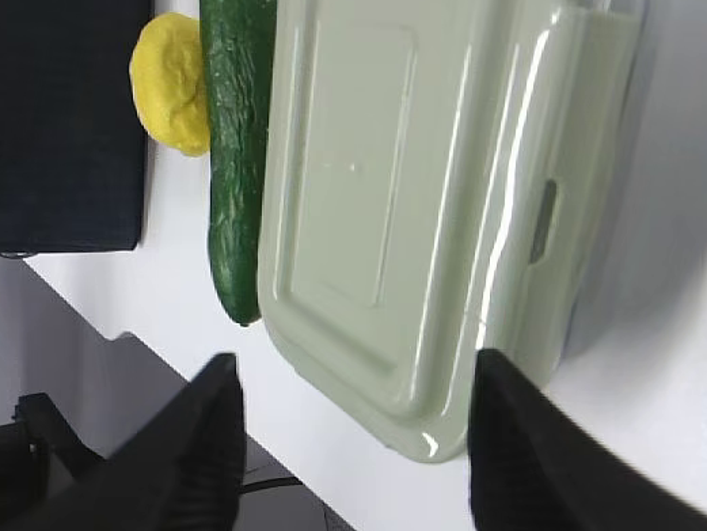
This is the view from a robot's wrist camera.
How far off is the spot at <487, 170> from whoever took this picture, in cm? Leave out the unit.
14.2
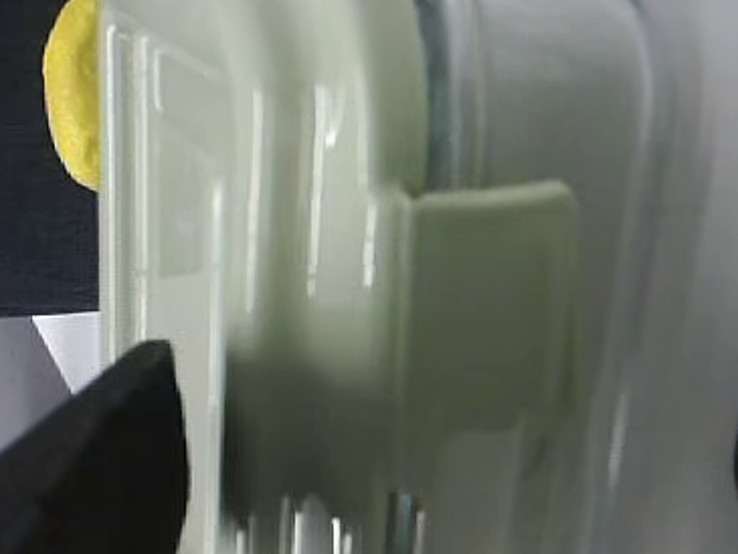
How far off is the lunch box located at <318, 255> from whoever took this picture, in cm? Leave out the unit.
10.8
